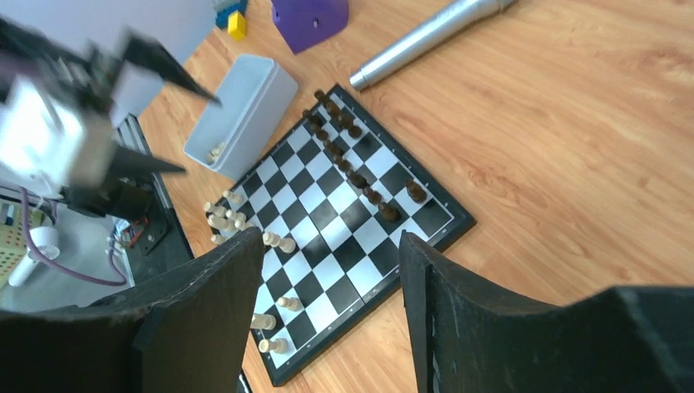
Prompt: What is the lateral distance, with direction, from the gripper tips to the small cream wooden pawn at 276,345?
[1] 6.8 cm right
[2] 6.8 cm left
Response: [2] 6.8 cm left

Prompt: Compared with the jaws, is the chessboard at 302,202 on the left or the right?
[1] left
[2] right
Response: [1] left

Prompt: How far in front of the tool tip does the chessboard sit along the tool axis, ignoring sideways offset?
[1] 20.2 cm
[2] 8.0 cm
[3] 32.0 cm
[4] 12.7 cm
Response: [1] 20.2 cm

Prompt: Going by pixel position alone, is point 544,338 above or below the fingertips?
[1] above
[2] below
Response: [2] below

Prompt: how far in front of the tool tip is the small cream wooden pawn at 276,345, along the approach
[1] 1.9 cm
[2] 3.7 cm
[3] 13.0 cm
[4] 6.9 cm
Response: [2] 3.7 cm

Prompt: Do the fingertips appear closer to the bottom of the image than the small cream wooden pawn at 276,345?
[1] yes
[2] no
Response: [2] no

